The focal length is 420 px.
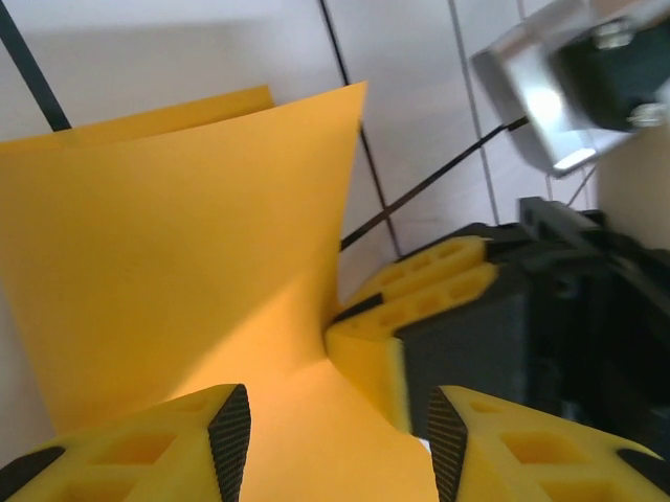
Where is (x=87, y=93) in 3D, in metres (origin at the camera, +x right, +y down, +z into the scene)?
(-0.058, -0.038, 0.097)

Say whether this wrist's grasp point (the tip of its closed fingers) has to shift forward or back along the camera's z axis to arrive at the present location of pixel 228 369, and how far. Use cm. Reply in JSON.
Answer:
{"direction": "forward", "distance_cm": 2.9}

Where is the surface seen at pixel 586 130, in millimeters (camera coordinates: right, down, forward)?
(64, -31, 104)

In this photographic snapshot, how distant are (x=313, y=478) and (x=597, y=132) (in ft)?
0.468

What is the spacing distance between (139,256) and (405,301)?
0.263ft

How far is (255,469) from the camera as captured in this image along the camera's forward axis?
131 millimetres

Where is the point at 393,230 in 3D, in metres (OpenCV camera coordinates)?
(0.026, -0.010, 0.182)

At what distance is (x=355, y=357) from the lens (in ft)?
0.443

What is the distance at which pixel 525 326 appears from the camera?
11.0 centimetres

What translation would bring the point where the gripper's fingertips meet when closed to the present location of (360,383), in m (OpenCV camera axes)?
(0.008, 0.009, 0.045)

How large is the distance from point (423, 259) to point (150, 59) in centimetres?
11.0

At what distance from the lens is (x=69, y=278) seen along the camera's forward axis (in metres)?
0.094

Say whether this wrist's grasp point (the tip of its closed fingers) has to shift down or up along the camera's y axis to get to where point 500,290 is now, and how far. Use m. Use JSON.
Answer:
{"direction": "up", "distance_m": 0.024}

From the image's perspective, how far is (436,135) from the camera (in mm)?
206

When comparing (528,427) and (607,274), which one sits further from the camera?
(607,274)

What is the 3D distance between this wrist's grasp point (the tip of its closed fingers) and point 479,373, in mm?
46

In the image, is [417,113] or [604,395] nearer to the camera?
[604,395]

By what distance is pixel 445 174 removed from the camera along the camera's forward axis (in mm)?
213

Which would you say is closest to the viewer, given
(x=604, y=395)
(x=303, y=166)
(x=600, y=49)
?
(x=600, y=49)

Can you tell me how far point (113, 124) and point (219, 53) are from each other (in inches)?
1.57

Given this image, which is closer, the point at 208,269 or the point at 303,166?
the point at 208,269

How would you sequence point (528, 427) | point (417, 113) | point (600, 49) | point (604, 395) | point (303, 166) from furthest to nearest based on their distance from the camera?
point (417, 113) > point (303, 166) > point (604, 395) > point (600, 49) > point (528, 427)

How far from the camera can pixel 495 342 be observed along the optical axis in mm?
112

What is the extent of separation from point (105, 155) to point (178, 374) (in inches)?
2.34

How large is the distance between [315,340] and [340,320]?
0.011m

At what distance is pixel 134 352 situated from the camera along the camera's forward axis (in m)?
0.103

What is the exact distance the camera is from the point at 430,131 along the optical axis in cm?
20.3
